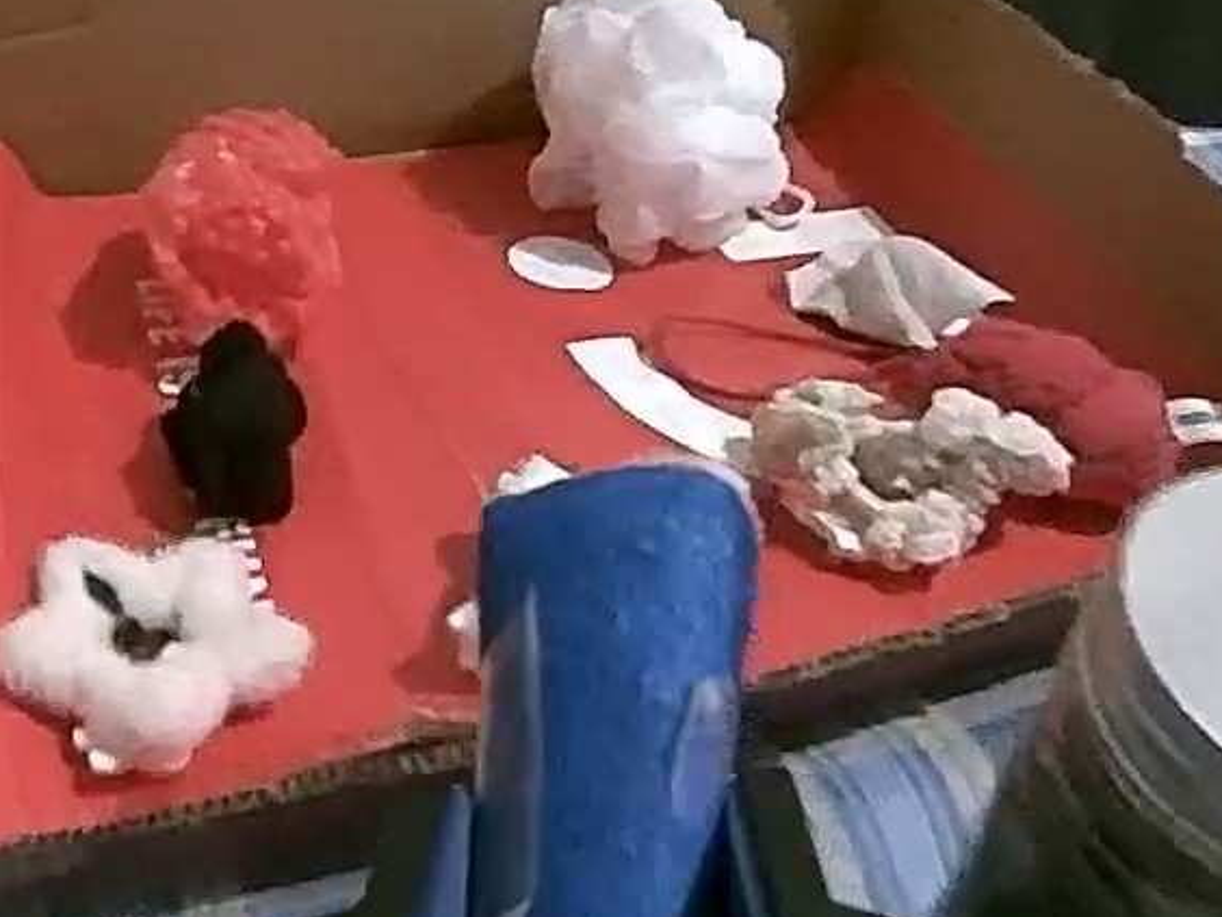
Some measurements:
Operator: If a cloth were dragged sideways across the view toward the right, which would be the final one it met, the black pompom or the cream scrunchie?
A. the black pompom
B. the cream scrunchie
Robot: B.
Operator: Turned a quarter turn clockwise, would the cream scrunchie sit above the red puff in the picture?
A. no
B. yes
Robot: A.
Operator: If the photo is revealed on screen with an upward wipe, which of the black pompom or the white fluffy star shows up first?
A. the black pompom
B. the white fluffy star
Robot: B.
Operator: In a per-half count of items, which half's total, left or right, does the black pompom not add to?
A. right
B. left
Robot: A.
